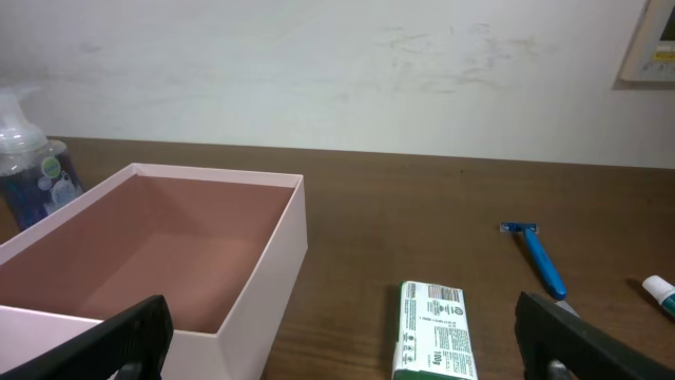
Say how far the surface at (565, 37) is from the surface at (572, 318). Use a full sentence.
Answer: distance from the surface at (565, 37) to the surface at (572, 318) is roughly 58.0 centimeters
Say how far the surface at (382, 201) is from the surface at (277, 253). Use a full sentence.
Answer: distance from the surface at (382, 201) to the surface at (277, 253) is roughly 23.5 centimeters
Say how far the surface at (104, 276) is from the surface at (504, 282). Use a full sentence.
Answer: distance from the surface at (104, 276) to the surface at (504, 282) is roughly 40.4 centimeters
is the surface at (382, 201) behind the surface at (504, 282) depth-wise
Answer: yes
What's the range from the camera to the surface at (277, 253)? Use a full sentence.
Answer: The camera sees the surface at (277, 253) at a depth of 27.8 centimeters.
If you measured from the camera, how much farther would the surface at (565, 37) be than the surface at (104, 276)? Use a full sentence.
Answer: The additional distance from the camera to the surface at (565, 37), beyond the surface at (104, 276), is 16.4 centimeters.
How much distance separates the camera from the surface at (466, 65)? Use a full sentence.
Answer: The surface at (466, 65) appears at a camera distance of 54.7 centimeters.
